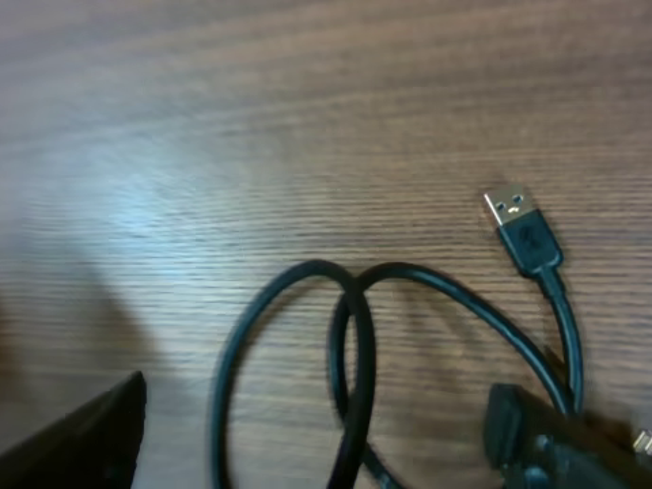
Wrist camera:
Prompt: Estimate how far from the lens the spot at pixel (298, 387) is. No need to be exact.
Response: 165 mm.

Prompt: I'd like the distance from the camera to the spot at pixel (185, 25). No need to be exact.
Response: 193 mm.

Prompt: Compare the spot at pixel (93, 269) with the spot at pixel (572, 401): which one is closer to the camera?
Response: The spot at pixel (572, 401).

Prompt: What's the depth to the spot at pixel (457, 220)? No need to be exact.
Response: 158 mm.

